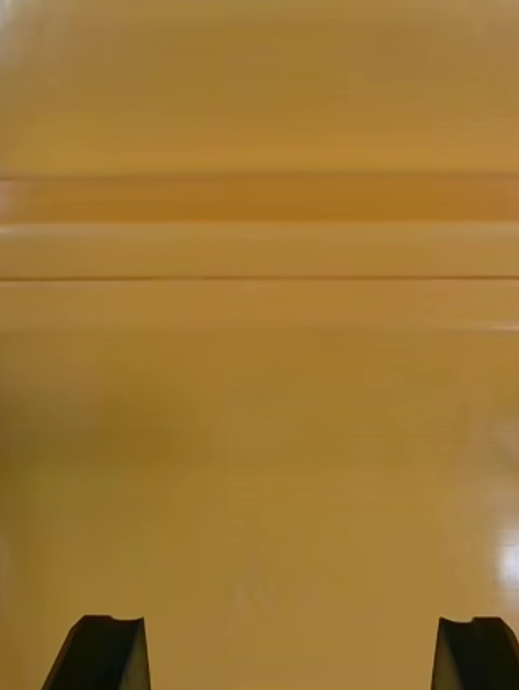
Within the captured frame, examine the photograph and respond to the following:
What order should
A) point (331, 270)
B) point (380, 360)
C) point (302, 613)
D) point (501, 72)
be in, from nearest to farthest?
point (331, 270) → point (501, 72) → point (380, 360) → point (302, 613)

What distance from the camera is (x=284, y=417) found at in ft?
0.85

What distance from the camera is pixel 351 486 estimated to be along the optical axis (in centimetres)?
26.8

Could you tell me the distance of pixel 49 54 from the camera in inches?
8.48

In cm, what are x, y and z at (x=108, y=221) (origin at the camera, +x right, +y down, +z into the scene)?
(-3.9, -3.3, 17.2)

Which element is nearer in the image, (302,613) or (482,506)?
(482,506)

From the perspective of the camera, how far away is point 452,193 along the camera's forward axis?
0.20 metres

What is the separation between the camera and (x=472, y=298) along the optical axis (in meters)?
0.17

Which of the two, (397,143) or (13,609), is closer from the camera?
(397,143)

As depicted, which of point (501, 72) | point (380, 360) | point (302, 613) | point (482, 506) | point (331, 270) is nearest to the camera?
point (331, 270)

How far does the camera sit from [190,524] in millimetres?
280

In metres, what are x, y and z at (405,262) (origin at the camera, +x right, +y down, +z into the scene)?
(0.038, -0.022, 0.167)

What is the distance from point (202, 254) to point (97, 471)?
0.14 meters

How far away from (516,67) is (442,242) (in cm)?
8.7

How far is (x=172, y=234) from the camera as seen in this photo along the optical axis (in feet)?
0.55

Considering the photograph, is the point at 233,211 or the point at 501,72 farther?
the point at 501,72

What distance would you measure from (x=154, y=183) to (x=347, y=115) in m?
0.07

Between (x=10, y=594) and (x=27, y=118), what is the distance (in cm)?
20.8

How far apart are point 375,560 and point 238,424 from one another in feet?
0.29

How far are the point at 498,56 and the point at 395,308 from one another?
10.1 centimetres

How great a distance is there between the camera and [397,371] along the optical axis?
249 mm

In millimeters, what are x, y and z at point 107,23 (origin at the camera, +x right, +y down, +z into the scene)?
(-50, -106, 211)

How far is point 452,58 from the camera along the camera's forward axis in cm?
20.7
